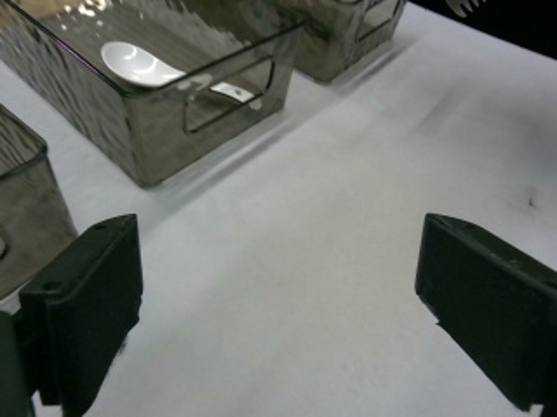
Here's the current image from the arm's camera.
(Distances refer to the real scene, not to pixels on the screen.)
Operator: Compute the norm of the vector from pixel (434, 138) to pixel (122, 66). Tell me briefly.
Robot: ~10.6 in
Operator: which one closer to camera, pixel (430, 98) or pixel (60, 287)? Tell me briefly.
Robot: Pixel (60, 287), I think.
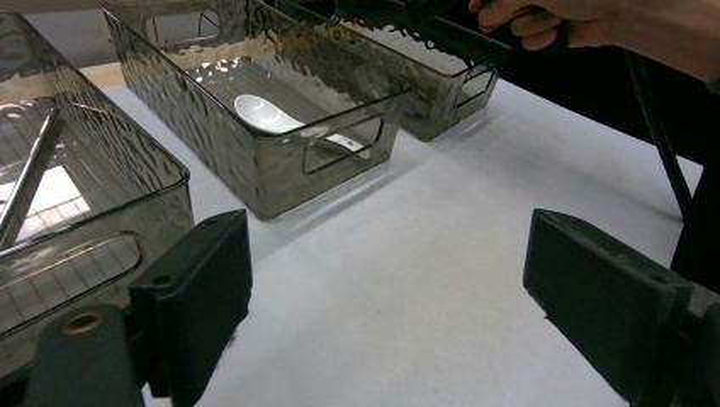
Operator: Compute the norm of the vector from pixel (50, 80) to pixel (328, 61). Tell me briefly.
Robot: ~9.8 in
Operator: which one closer to camera, pixel (328, 61) or pixel (277, 180)? Tell me briefly.
Robot: Pixel (277, 180), I think.
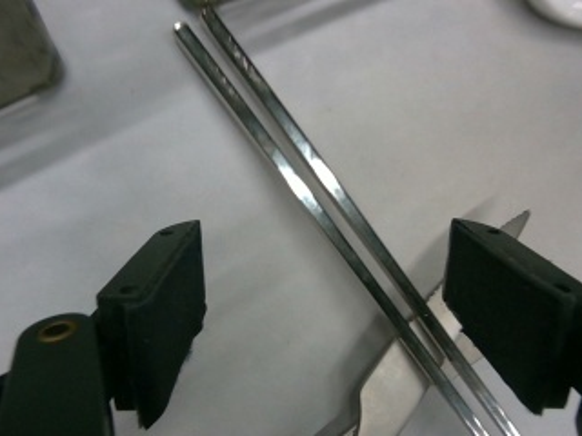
Operator: Compute the norm of the vector from pixel (148, 177) to pixel (80, 37). Tell me briefly.
Robot: ~2.4 in
Operator: which one closer to camera, pixel (62, 242) or pixel (510, 358)? Tell me briefly.
Robot: Pixel (510, 358), I think.
